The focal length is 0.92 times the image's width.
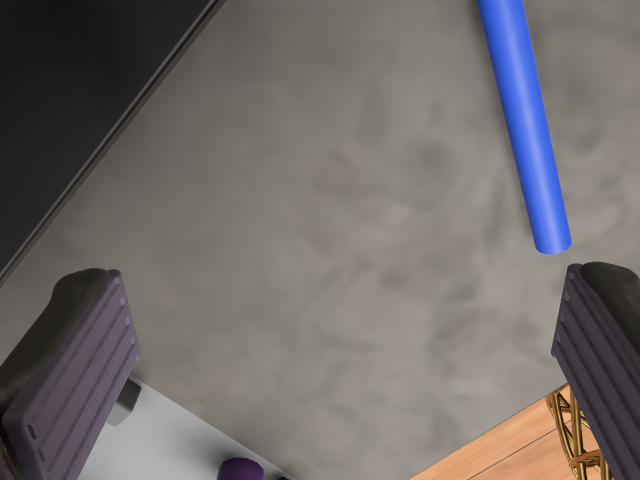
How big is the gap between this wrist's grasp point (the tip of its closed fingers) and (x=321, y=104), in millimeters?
110

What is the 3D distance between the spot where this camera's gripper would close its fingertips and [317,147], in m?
0.11

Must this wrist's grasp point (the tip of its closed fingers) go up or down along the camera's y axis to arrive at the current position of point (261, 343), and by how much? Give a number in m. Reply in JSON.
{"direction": "down", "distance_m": 0.034}

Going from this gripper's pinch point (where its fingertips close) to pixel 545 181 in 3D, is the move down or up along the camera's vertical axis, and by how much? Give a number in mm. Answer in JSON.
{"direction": "up", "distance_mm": 37}

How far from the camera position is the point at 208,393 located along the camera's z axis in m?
0.30

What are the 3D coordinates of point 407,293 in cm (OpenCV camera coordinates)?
(3.9, 2.4, 26.5)

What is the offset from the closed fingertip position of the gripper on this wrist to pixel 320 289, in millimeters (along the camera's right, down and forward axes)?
(-5, 7, 131)

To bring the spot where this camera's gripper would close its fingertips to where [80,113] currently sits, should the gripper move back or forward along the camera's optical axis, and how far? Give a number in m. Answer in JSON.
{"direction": "forward", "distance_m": 0.051}

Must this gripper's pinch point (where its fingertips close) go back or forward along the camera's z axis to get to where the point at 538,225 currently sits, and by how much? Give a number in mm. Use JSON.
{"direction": "forward", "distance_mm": 95}

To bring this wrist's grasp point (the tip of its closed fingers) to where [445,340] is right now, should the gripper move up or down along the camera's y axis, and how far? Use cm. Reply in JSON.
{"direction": "down", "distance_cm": 3.1}

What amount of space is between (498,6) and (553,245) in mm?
95

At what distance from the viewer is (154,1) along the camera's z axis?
0.553ft

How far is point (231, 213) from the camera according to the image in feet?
0.81

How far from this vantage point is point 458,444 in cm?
31.3

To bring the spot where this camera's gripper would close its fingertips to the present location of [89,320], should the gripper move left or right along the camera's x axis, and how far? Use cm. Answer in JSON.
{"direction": "left", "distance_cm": 5.0}

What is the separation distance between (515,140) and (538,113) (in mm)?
12

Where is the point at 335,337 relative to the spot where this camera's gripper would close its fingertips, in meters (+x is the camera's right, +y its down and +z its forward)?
(0.003, 0.030, 0.145)

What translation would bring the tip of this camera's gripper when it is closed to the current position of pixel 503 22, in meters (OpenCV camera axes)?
(0.054, -0.086, 0.056)

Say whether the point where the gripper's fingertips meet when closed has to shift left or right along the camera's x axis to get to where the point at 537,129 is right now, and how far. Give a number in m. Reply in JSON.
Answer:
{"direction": "right", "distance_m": 0.072}
